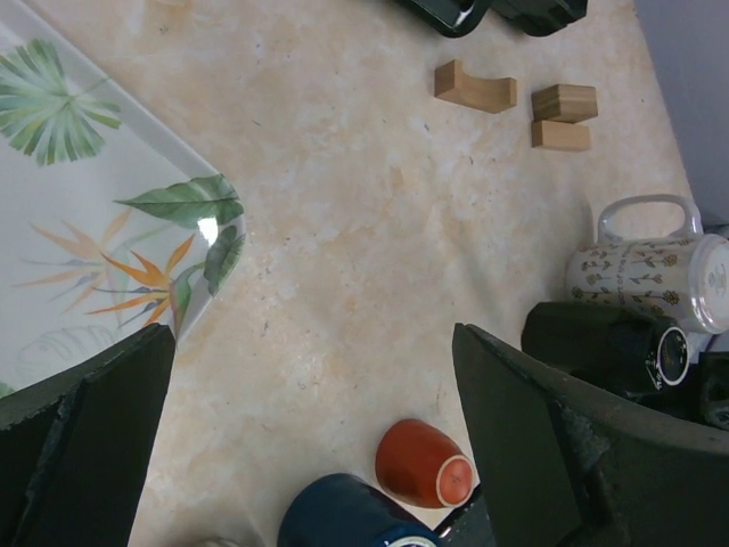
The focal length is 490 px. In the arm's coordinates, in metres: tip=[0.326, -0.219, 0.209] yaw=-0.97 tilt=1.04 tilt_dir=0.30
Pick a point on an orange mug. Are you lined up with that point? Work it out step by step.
Orange mug: pixel (424, 465)
Going straight down, the gripper lands at: (178, 328)
Gap right in the image ≈ 0.173 m
Gap up in the image ≈ -0.099 m
Image right, in the arm's axes = (cos(yaw), sin(yaw)) = (cos(-0.97), sin(-0.97)) = (0.565, -0.825)
Image up, in the arm's axes = (-sin(yaw), cos(yaw)) = (0.825, 0.565)
Move = gap right × image right + gap up × image up = 0.173 × (0.565, -0.825) + (-0.099) × (0.825, 0.565) = (0.016, -0.199) m
Target = tip + move = (0.326, -0.219) + (0.016, -0.199) = (0.342, -0.418) m
Distance to move = √(0.016² + (-0.199)²) = 0.200 m
Lined up (within 0.02 m)? 0.200 ≥ 0.02, so no
